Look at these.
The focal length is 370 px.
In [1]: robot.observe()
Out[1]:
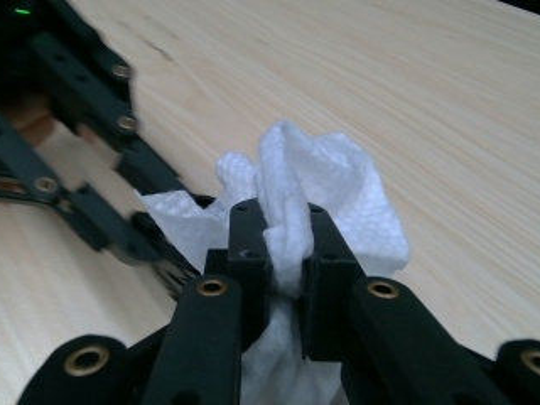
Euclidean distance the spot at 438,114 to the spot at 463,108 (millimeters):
22
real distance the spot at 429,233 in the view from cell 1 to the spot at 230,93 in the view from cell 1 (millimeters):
169
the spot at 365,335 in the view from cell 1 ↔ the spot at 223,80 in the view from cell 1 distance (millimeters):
260
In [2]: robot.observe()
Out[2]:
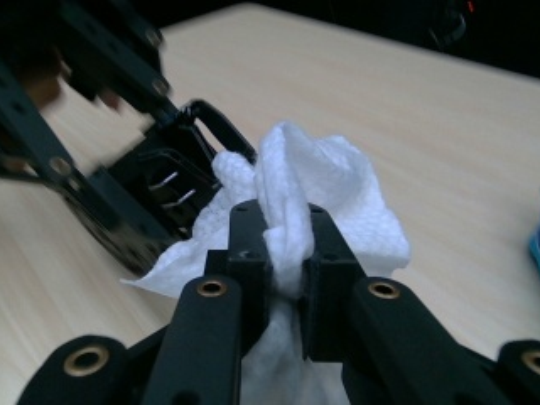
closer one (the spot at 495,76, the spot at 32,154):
spot at 32,154
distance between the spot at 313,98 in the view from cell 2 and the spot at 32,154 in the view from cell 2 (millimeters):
323
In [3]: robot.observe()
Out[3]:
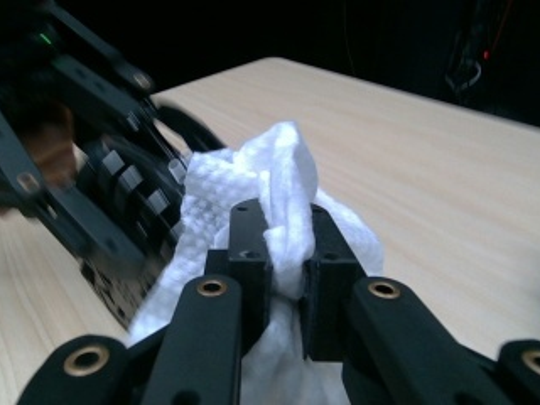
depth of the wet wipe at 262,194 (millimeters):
96
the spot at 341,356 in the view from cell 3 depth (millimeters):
78
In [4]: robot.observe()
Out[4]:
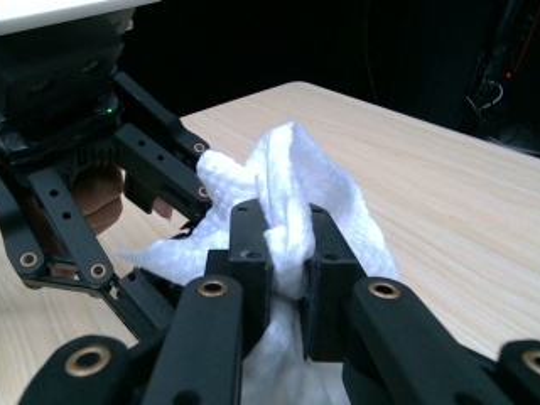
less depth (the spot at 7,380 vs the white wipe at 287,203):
white wipe at 287,203
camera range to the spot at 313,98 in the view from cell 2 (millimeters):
397
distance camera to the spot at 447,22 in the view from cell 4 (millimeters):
1474
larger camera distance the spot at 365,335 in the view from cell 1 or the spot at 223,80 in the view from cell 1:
spot at 223,80 in the view from cell 1
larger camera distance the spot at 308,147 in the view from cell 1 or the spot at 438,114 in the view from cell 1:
spot at 438,114 in the view from cell 1
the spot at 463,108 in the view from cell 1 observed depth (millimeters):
284
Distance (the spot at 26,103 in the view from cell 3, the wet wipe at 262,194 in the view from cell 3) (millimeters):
123
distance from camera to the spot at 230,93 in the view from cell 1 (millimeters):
277
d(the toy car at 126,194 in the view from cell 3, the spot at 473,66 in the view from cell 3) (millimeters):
1902
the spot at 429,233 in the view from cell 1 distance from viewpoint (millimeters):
207
